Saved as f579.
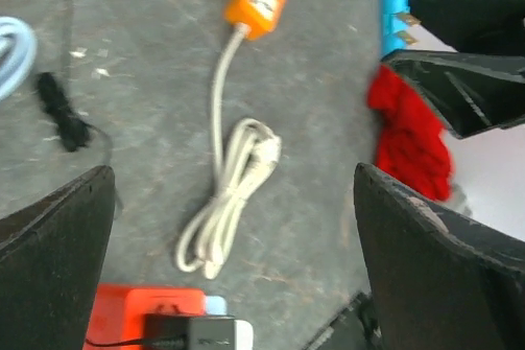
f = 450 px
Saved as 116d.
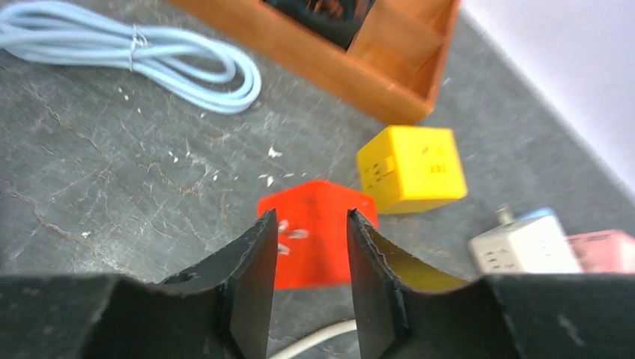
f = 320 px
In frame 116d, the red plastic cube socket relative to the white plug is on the left.
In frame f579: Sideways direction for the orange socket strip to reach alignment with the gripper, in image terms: left.
